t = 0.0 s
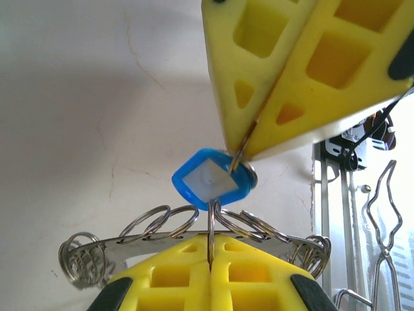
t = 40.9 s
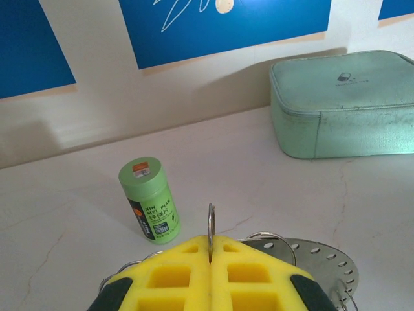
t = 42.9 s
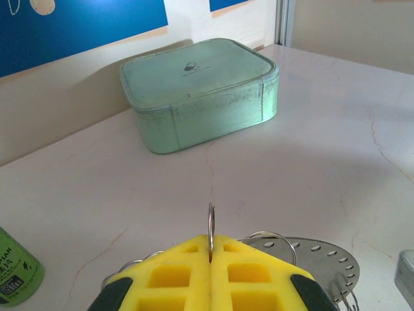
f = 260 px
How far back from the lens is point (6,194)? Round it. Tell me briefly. The distance between the lens and point (6,194) is 39 centimetres.
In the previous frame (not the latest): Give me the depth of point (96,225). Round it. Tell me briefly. Point (96,225) lies at roughly 37 centimetres from the camera.
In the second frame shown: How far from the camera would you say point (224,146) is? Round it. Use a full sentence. Relative to the camera, point (224,146) sits at a depth of 48 centimetres.
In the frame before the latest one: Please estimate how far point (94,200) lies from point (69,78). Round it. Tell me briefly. The distance of point (94,200) from point (69,78) is about 25 centimetres.
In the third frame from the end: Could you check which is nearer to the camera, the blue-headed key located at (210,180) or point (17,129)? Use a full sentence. Of the blue-headed key located at (210,180) and point (17,129), the lower depth value goes to the blue-headed key located at (210,180).
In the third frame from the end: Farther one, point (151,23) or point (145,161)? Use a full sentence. Seen from the camera, of point (151,23) and point (145,161) the further one is point (151,23).
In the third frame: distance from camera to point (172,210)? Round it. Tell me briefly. The range from the camera to point (172,210) is 33 centimetres.
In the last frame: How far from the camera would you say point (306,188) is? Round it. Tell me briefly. Point (306,188) sits 34 centimetres from the camera.
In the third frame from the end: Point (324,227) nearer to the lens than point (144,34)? Yes
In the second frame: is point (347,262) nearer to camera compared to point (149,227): Yes
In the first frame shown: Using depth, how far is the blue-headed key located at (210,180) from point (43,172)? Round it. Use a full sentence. From the blue-headed key located at (210,180) to point (43,172) it is 21 centimetres.
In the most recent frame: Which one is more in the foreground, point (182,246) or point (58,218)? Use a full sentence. Weighing point (182,246) against point (58,218) for camera distance, the nearer is point (182,246).
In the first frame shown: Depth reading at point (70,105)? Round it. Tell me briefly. The depth of point (70,105) is 29 centimetres.
